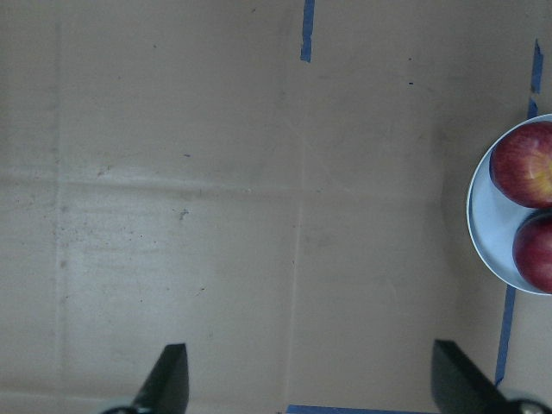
### Please report the distance between the fingertips and the dark apple seen at column 522, row 155. Tell me briefly.
Roughly 0.286 m.

### Are my fingertips within 0.2 m of the plate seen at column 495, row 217?
no

